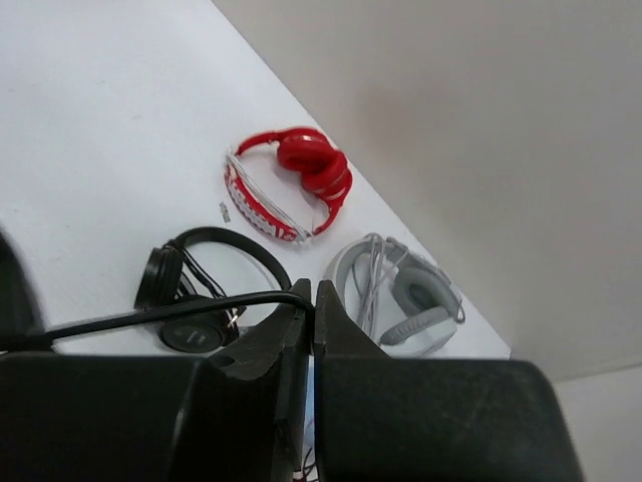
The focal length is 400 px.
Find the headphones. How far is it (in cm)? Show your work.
Location: (306, 153)
Edge pixels: (248, 220), (327, 140)
Span in the image = √((327 − 248)² + (220 − 140)²) = 112 px
Real span ≈ 17.4 cm
Distance = focal length × real span ÷ span in the image = 400 × 17.4 ÷ 112 = 62.1 cm
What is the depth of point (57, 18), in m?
0.529
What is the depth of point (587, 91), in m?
0.523
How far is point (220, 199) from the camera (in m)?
0.550
